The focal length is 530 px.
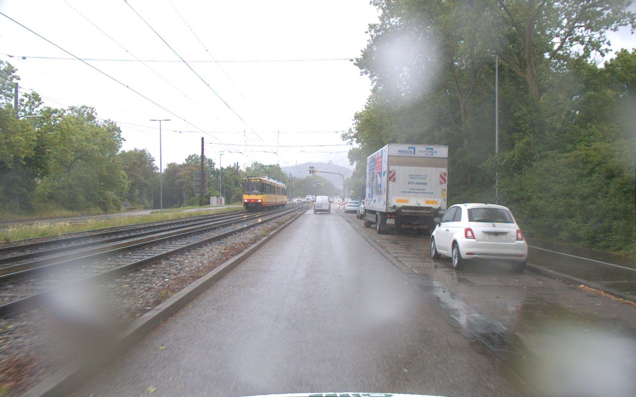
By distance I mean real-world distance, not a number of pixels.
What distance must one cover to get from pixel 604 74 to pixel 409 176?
1325cm

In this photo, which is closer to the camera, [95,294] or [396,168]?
[95,294]

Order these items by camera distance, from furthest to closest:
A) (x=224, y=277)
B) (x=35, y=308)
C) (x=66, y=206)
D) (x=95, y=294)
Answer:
(x=66, y=206) > (x=224, y=277) > (x=95, y=294) > (x=35, y=308)

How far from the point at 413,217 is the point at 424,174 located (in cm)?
180

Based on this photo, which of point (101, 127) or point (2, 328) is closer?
point (2, 328)

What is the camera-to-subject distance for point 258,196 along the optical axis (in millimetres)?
57427

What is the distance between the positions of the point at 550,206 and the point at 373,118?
40025 mm

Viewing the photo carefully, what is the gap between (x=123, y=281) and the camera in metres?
9.34

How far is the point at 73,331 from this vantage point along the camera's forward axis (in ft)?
18.2

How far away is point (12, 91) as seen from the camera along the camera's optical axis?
4121 centimetres

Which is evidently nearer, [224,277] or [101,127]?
[224,277]

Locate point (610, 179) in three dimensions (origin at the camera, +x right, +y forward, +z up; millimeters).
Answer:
(8798, 16391, 453)

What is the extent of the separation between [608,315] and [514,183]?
16014 millimetres

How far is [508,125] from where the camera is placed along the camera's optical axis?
41132 millimetres

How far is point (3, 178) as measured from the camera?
48.2m

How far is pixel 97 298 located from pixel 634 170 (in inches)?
577

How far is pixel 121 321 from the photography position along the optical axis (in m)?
5.99

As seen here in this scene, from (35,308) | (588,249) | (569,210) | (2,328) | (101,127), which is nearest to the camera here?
(2,328)

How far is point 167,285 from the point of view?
8.46m

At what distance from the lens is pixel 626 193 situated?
15.1m

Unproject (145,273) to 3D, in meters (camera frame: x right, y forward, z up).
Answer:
(-3.49, 10.54, -1.48)

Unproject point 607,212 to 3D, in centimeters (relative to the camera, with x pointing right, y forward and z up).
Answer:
(843, 1588, -49)

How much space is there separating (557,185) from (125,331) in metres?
17.2
